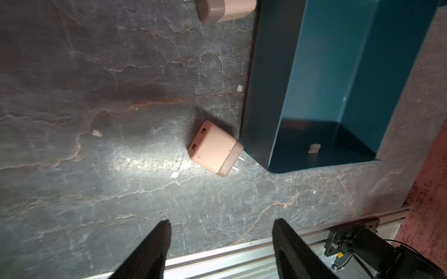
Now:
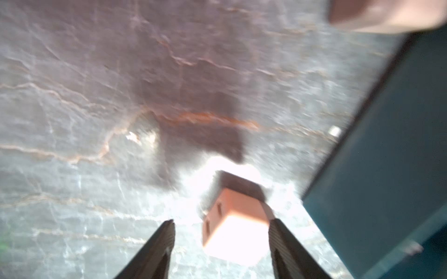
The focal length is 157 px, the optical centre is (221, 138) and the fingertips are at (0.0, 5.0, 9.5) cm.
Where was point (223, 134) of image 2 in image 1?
[161, 112]
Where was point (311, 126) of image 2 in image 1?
[222, 89]
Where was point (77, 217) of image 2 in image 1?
[71, 210]
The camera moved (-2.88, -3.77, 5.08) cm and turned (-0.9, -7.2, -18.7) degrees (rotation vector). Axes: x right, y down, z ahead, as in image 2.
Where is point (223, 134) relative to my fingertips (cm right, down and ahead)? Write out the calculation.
Same point in image 1: (161, 112)
Lens distortion: small
With the camera's turn undone = (161, 112) rotated by (0.9, 7.2, 18.7) degrees = (194, 96)
Parallax in y = 96 - 134 = -38 px
Pixels from centre = 96 - 138 = -42 px
Depth = (focal length × move down - pixels from centre × move ahead) / parallax = (157 × (-3.77) - (-42) × 5.08) / (-38) = (-591.89 - (-213.36)) / (-38) = -378.53 / (-38) = 10.0 cm
Right of the camera = (x - centre x) × depth / focal length = (223 - 221) × 10.0 / 157 = 0.1 cm
Down from the camera = (y - centre y) × depth / focal length = (134 - 138) × 10.0 / 157 = -0.3 cm
From the fingertips = (right, down, depth) - fingertips = (0.1, -0.3, 10.0) - (0.0, 5.0, 9.5) = (0.1, -5.3, 0.5) cm
Between the fingers? no
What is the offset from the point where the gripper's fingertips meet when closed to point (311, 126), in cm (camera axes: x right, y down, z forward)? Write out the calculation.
Same point in image 1: (222, 89)
Lens distortion: small
With the camera's turn undone = (222, 89) rotated by (0.9, 7.2, 18.7) degrees = (258, 92)
Parallax in x = 258 - 311 = -53 px
Pixels from centre = 258 - 221 = 37 px
Depth = (focal length × move right - pixels from centre × move ahead) / parallax = (157 × (-2.88) - 37 × 5.08) / (-53) = (-452.16 - 187.96) / (-53) = -640.12 / (-53) = 12.1 cm
Right of the camera = (x - centre x) × depth / focal length = (311 - 221) × 12.1 / 157 = 6.9 cm
Down from the camera = (y - centre y) × depth / focal length = (126 - 138) × 12.1 / 157 = -0.9 cm
From the fingertips = (right, down, depth) - fingertips = (6.9, -0.9, 12.1) - (0.0, 5.0, 9.5) = (6.9, -5.9, 2.6) cm
Between the fingers? no
